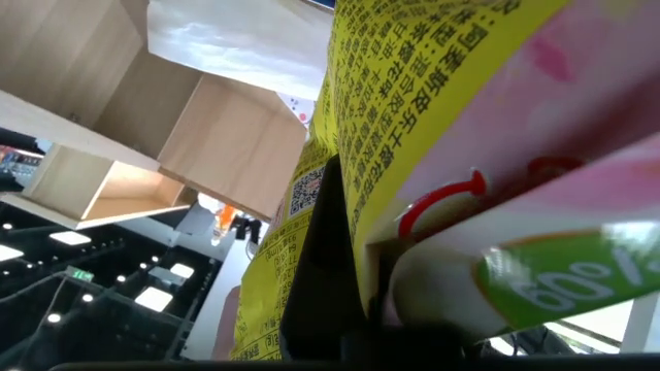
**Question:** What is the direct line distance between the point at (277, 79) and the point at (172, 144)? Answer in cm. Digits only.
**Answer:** 51

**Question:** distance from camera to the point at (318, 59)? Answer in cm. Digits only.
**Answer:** 35

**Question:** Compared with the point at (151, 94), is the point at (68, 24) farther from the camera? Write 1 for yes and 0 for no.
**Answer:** 0

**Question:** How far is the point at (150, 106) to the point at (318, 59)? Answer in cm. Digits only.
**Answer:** 54

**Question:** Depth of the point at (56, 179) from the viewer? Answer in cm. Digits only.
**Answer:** 71

